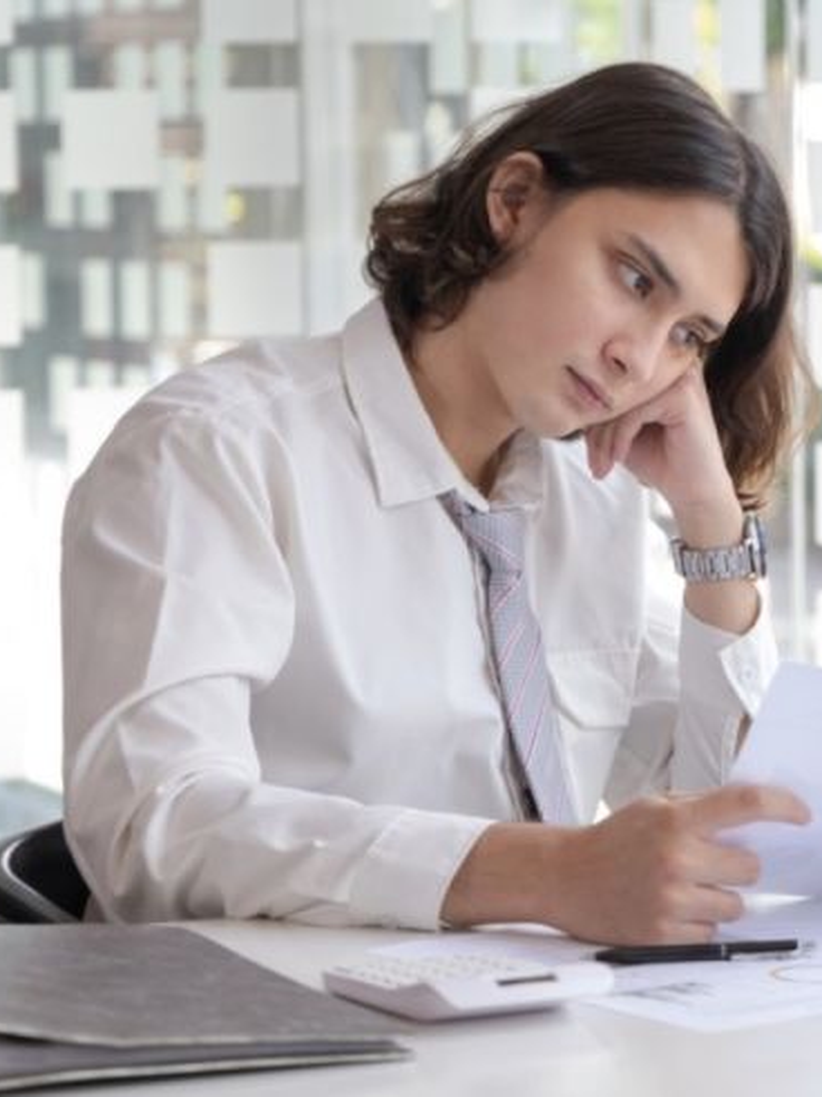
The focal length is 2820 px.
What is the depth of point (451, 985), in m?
1.701
